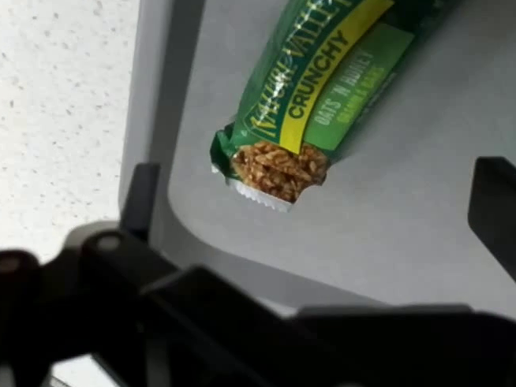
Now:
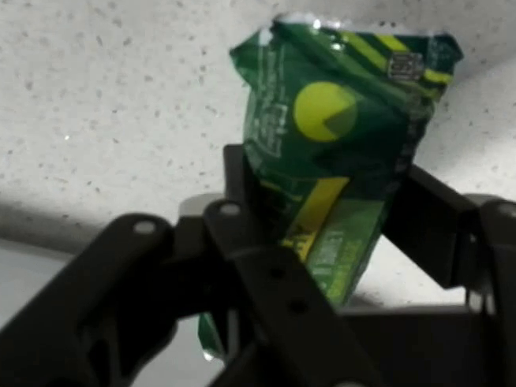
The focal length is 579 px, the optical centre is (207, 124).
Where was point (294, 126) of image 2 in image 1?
moved
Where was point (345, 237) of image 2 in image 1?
moved
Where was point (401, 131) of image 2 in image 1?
moved
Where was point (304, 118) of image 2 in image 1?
moved
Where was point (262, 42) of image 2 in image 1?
moved
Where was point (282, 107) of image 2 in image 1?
moved
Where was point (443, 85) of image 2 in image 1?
moved
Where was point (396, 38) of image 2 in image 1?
moved
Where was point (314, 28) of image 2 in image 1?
moved
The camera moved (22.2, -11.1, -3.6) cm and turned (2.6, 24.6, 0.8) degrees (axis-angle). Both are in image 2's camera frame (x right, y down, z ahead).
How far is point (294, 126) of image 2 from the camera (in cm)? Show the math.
Same point in image 1: it moved, so can't triangulate
Depth by eye ≈ 13.3 cm
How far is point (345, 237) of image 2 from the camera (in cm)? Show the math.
Same point in image 1: it moved, so can't triangulate
Depth by eye ≈ 14.9 cm
